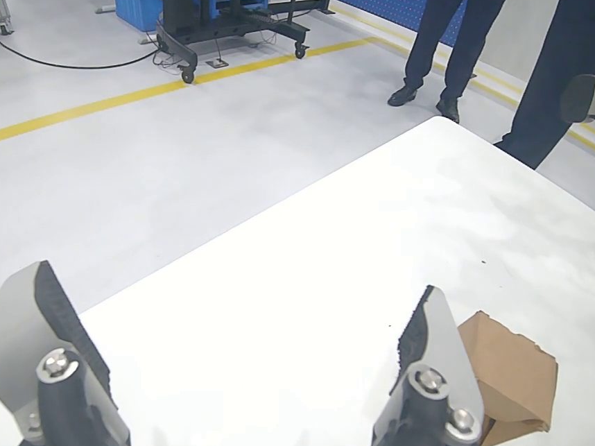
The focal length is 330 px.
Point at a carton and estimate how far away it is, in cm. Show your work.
Location: (510, 378)
Opposite edges: (503, 325), (526, 434)
Size in the image = sqrt((526 - 503)^2 + (434 - 325)^2) = 111 px
Real size: about 9.3 cm
Depth = focal length * real size / size in the image = 330 * 9.3 / 111 = 27.6 cm
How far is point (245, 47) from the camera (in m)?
2.387
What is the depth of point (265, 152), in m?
1.595
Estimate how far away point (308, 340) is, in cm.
35.3
